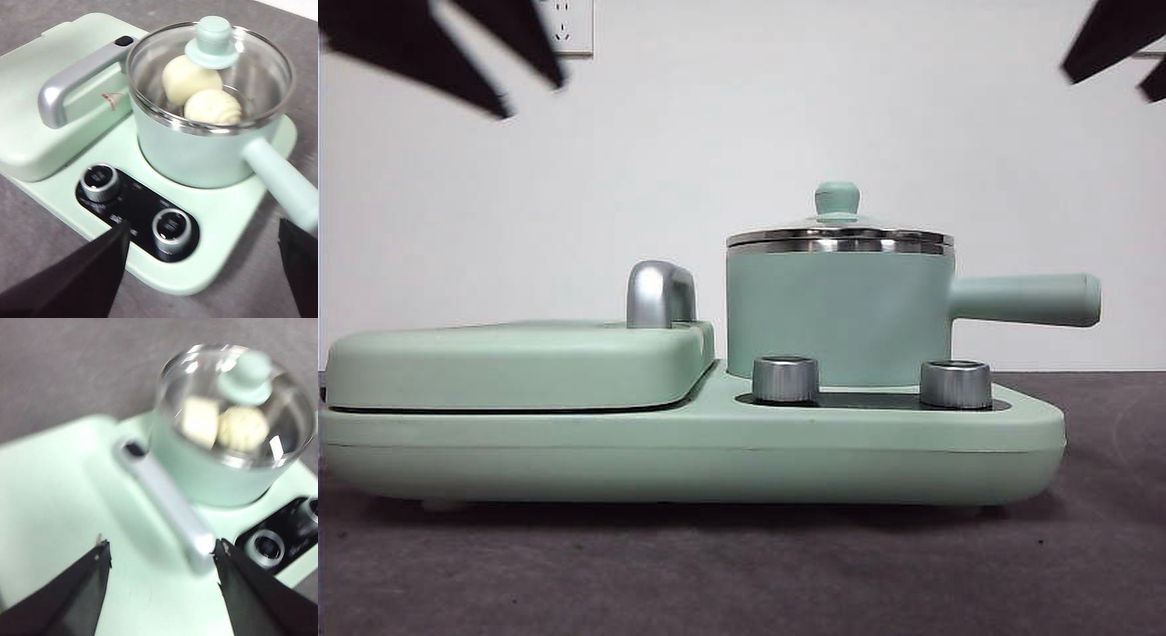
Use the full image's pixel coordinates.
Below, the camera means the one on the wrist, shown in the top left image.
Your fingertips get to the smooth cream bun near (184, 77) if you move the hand 21 millimetres to the left, 38 millimetres up and 213 millimetres forward.
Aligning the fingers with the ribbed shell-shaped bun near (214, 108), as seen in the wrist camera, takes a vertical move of 13 millimetres up.
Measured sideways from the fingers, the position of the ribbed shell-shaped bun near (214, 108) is 9 millimetres to the right.
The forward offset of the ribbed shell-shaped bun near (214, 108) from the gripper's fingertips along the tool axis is 178 millimetres.
